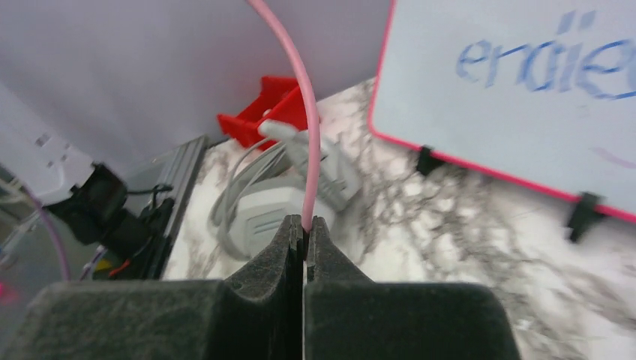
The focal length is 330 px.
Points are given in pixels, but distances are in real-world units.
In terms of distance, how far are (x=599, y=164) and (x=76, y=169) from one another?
553 millimetres

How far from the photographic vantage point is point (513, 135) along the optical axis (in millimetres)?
293

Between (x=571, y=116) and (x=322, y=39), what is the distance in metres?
0.443

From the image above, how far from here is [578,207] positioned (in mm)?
246

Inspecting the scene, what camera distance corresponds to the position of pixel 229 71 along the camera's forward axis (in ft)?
2.061

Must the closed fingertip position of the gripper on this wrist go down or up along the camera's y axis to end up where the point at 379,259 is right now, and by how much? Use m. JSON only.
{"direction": "down", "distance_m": 0.059}

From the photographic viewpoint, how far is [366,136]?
478mm

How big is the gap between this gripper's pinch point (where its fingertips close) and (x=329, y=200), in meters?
0.179

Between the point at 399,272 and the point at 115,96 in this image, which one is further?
the point at 115,96

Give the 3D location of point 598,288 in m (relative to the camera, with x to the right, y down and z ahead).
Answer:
(0.204, 0.078, 0.234)

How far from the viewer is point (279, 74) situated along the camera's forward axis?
63.4cm

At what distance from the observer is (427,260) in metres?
0.305

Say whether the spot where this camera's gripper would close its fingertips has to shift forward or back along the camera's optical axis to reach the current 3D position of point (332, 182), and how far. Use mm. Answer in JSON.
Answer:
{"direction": "forward", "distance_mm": 175}

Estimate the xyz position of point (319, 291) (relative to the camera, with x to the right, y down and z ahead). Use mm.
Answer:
(0, 11, 33)

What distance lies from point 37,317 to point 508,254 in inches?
12.39

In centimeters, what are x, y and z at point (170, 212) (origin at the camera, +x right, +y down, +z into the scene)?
(-25.7, 5.3, 55.8)

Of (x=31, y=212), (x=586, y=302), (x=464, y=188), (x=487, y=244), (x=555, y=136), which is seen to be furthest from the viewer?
(x=31, y=212)

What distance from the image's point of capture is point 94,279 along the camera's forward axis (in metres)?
0.513

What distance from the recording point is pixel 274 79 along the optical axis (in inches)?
22.71

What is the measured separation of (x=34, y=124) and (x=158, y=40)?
0.279 m

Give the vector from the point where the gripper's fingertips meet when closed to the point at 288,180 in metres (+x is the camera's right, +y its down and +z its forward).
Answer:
(-0.026, -0.020, 0.174)

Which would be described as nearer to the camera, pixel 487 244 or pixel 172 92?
pixel 487 244

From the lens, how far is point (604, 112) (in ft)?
0.788

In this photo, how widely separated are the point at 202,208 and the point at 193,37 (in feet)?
1.016

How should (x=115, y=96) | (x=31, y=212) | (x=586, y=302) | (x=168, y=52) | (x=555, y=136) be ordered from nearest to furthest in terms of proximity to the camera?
(x=586, y=302)
(x=555, y=136)
(x=168, y=52)
(x=115, y=96)
(x=31, y=212)

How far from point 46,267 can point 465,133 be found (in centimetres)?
76.5

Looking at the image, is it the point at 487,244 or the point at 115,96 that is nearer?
the point at 487,244
